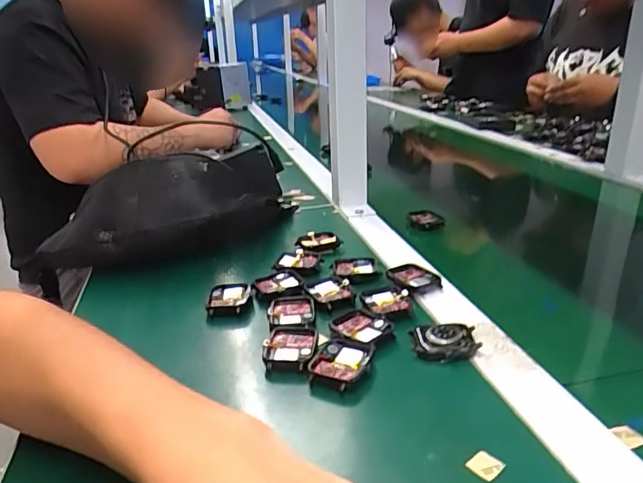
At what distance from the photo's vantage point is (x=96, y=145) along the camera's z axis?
80.3 centimetres

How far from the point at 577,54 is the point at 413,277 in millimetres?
1135

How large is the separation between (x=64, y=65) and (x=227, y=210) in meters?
0.543

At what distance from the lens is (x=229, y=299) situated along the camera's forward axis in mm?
445

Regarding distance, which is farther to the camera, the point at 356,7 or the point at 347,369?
the point at 356,7

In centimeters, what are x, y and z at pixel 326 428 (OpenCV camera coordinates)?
(0.3, 11.8, 31.9)

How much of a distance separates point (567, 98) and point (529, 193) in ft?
1.741

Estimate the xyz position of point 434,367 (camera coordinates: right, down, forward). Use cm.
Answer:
(7.9, 8.9, 35.5)

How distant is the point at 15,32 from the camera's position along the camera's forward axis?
82.8 cm

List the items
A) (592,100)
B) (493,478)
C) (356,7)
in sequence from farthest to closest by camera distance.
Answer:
(592,100) → (356,7) → (493,478)

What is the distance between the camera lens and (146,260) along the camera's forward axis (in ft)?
1.679

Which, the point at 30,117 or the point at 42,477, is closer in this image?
the point at 42,477

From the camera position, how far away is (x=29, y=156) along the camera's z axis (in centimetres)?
84.7

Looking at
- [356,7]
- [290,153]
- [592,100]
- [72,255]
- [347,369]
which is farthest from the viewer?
[592,100]

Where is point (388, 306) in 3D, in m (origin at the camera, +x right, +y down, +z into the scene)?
(0.055, 0.053, 0.416)

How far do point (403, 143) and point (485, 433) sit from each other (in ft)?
6.543

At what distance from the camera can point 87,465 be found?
27.8 centimetres

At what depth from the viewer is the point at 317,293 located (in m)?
0.444

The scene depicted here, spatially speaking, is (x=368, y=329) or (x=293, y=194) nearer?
(x=368, y=329)

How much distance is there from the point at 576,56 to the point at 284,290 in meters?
1.209

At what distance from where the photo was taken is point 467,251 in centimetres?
151.8

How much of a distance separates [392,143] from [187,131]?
1465 millimetres

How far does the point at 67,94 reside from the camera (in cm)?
81.6
